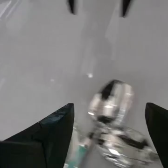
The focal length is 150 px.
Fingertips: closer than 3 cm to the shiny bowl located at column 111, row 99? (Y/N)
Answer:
N
